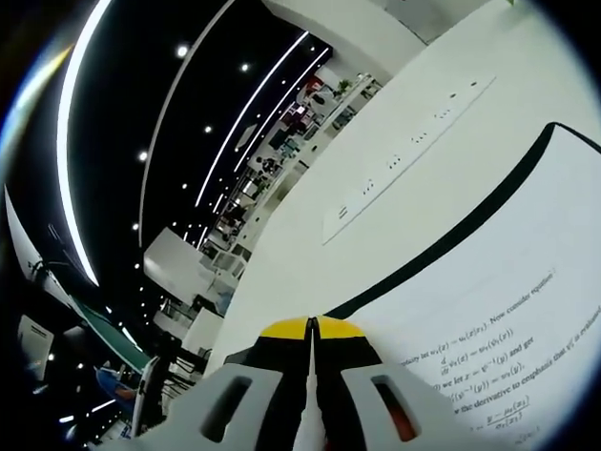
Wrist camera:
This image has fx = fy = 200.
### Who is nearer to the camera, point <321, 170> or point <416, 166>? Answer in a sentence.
Pretty sure it's point <416, 166>.

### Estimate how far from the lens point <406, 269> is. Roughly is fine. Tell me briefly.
Roughly 0.10m.

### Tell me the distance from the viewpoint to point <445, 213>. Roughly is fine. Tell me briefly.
0.10m.

